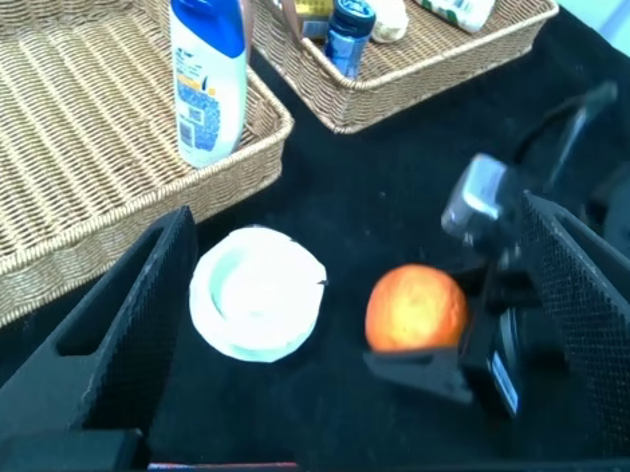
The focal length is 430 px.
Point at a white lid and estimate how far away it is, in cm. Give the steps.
Location: (256, 290)
Opposite edges: (234, 358), (277, 231)
Apparent size = √((277 − 234)² + (358 − 231)²) = 134 px
Real size ≈ 10.4 cm
Depth = focal length × real size ÷ apparent size = 430 × 10.4 ÷ 134 = 33.4 cm
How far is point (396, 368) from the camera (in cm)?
26.9
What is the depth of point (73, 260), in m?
0.307
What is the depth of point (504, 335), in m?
0.235
